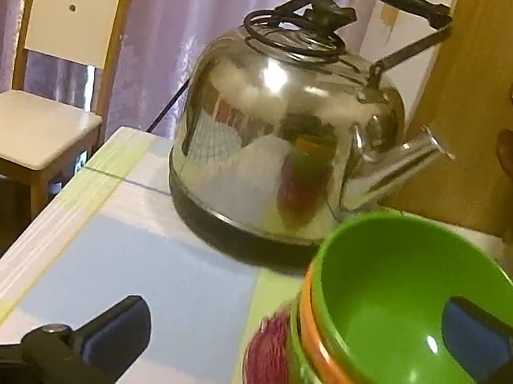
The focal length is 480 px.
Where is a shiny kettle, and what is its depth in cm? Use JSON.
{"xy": [293, 126], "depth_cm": 40.0}
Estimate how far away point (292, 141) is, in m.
0.404
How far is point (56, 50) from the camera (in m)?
1.309
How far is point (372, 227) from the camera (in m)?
0.302
